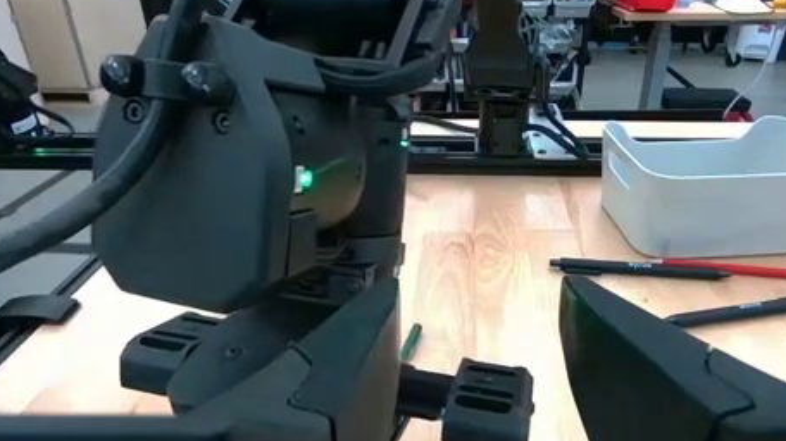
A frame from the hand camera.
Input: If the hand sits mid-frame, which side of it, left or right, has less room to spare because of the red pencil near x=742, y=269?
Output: Right.
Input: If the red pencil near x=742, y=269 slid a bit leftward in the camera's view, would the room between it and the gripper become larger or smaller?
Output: Smaller.
